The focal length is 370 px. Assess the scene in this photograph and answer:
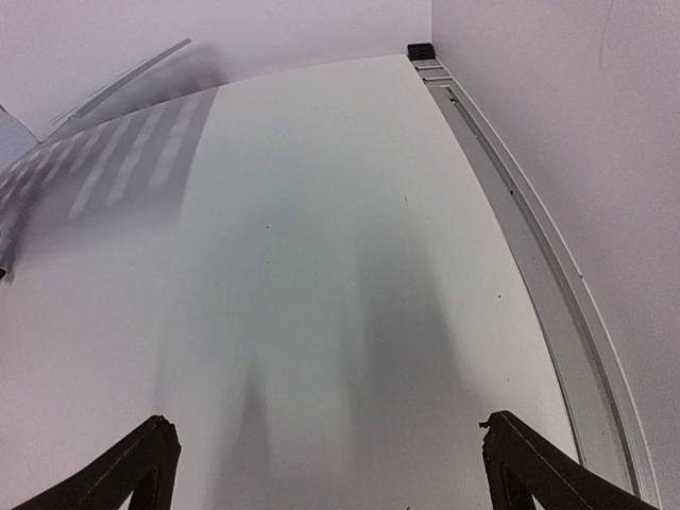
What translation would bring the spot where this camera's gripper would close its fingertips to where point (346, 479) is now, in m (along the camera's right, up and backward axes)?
(0.007, -0.040, -0.038)

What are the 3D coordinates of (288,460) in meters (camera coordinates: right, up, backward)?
(-0.019, -0.088, -0.139)

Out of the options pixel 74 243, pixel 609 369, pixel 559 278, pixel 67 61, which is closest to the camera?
pixel 609 369

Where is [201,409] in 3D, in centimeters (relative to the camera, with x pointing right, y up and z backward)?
(-6.3, -7.4, -15.7)

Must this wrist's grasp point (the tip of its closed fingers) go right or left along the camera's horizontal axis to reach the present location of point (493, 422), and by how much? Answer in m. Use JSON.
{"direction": "right", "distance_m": 0.047}

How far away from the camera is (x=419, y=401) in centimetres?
14.8

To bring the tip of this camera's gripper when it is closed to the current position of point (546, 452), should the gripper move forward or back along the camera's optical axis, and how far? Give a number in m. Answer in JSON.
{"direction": "back", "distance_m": 0.027}

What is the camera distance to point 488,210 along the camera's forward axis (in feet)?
0.679

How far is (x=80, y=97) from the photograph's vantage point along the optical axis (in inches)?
14.29

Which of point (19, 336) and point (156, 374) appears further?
point (19, 336)

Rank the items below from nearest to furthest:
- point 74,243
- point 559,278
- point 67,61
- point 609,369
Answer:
point 609,369 < point 559,278 < point 74,243 < point 67,61

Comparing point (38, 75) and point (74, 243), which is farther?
point (38, 75)

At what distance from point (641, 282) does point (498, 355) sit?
0.081m

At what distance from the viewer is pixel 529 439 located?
7.3 cm

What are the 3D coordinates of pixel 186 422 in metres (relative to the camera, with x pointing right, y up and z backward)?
(-0.070, -0.080, -0.154)

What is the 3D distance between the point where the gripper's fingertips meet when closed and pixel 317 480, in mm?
58

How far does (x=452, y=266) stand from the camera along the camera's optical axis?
18.7 centimetres

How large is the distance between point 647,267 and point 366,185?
172 millimetres

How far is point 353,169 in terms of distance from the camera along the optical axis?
24.4 cm

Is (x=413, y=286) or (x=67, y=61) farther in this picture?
(x=67, y=61)

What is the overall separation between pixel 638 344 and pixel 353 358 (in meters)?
0.147

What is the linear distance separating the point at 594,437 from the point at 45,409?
302 millimetres

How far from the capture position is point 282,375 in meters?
0.164

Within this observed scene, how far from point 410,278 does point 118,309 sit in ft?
0.576

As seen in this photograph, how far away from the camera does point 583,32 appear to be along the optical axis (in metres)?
0.131

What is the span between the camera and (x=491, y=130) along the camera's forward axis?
0.278 m

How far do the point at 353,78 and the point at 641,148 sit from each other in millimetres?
275
